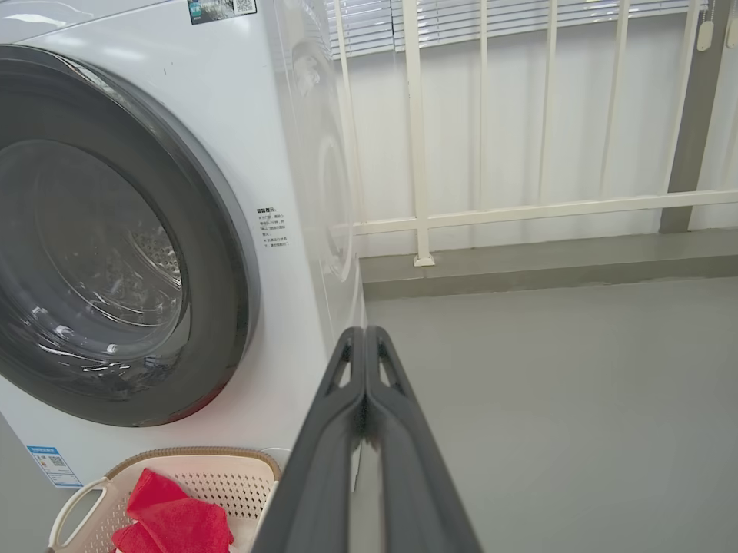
- Which is farther away in this picture, the surface at 632,349 or the railing at 553,207? Answer "not visible" if you can't see it.
- The railing at 553,207 is more distant.
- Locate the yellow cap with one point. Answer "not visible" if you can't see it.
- not visible
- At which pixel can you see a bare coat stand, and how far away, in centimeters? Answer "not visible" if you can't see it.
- not visible
